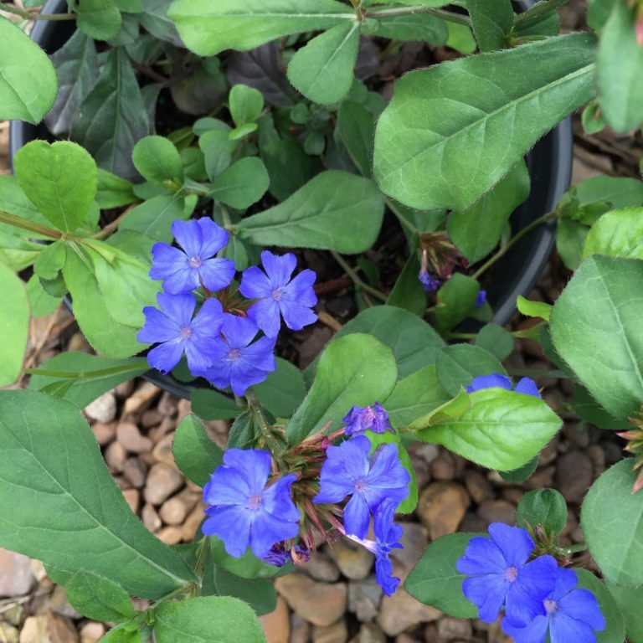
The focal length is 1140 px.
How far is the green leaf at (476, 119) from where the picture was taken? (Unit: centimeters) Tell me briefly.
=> It's 28.4 centimeters away.
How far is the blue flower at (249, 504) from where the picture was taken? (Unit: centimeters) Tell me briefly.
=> It's 25.3 centimeters away.
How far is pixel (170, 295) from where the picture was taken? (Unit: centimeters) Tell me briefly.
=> It's 27.5 centimeters away.
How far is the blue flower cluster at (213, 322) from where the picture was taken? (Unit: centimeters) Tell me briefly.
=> It's 27.3 centimeters away.
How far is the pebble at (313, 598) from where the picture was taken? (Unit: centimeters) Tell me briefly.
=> It's 40.7 centimeters away.
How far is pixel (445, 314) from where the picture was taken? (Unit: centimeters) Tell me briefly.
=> It's 36.8 centimeters away.
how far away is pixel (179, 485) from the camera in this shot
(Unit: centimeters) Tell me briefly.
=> It's about 43.0 centimeters away.
